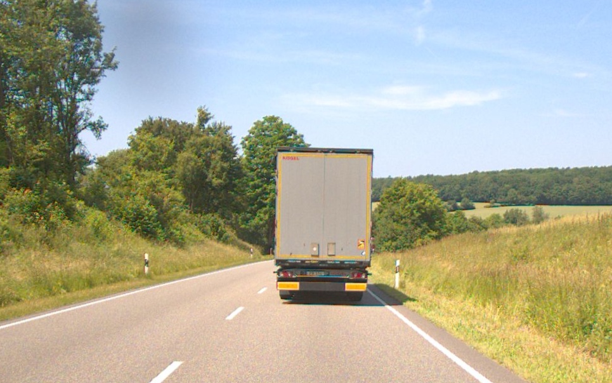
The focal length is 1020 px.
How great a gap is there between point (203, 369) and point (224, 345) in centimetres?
293

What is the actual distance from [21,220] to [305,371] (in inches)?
1220

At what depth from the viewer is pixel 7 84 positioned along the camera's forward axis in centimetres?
6520

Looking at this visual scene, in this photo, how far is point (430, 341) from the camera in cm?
1669

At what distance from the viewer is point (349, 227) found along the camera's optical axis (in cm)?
2606

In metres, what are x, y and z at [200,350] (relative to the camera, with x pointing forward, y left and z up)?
(14.90, 1.55, -2.21)

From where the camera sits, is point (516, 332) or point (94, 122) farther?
point (94, 122)

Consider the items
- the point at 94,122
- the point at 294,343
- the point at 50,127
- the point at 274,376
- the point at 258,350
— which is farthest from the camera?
the point at 94,122

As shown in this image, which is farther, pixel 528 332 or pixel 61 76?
pixel 61 76

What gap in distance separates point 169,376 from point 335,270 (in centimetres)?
1775

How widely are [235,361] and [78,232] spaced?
38.2 metres

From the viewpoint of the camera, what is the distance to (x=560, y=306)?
17.9 meters

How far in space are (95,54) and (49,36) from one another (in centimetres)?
852

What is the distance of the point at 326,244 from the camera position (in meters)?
26.0

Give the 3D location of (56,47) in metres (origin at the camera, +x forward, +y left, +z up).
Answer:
(64.40, 15.49, 8.50)

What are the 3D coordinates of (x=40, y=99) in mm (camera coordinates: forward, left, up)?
(68691, 17604, 5783)

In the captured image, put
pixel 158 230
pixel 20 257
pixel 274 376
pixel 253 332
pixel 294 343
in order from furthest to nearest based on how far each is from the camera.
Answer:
1. pixel 158 230
2. pixel 20 257
3. pixel 253 332
4. pixel 294 343
5. pixel 274 376

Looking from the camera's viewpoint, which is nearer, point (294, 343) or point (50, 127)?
point (294, 343)

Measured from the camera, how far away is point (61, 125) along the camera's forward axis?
247ft

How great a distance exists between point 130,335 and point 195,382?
5.97m

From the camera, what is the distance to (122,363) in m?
13.1

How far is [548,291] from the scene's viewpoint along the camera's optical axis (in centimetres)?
1946

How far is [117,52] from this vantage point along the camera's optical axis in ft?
237
